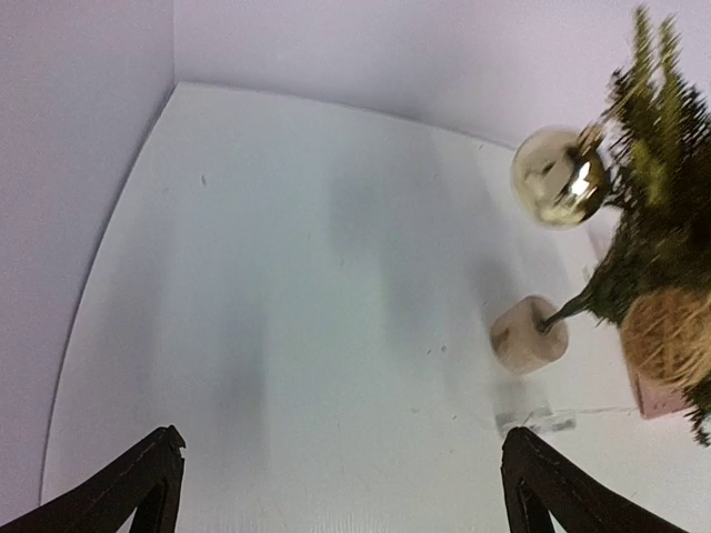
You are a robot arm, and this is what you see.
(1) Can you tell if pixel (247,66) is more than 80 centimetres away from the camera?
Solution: No
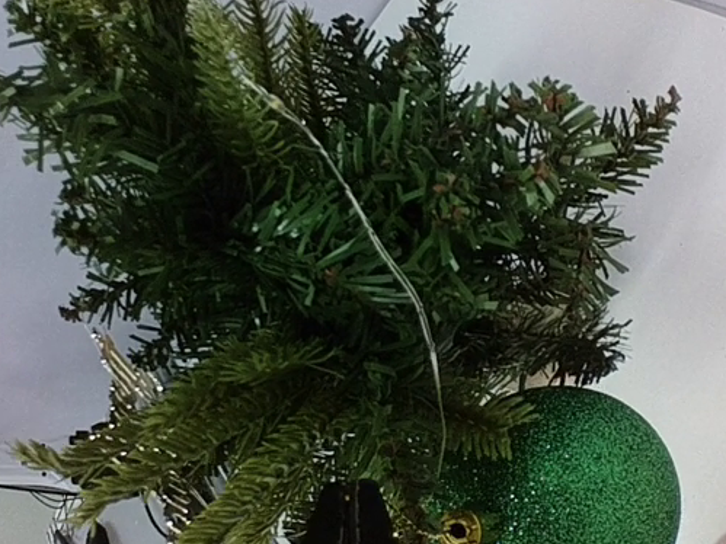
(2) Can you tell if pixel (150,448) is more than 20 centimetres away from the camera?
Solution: No
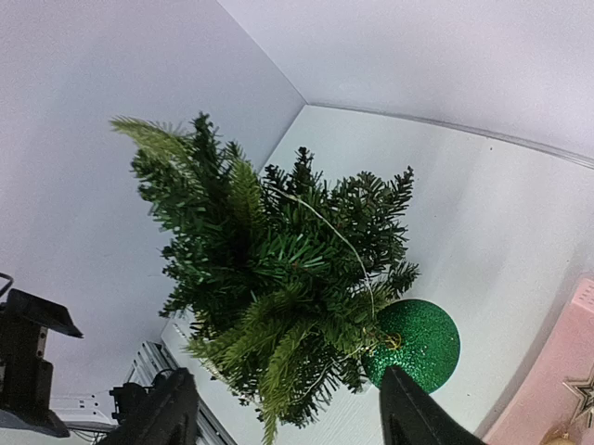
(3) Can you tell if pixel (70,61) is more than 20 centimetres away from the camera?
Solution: Yes
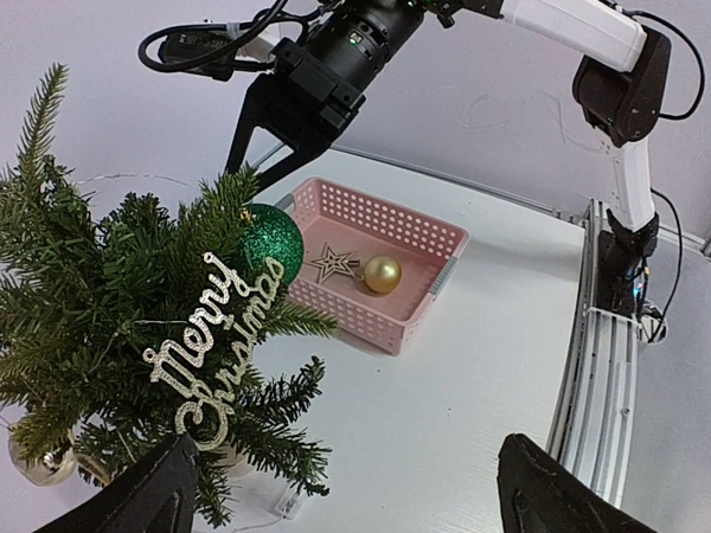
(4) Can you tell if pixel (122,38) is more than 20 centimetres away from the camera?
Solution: Yes
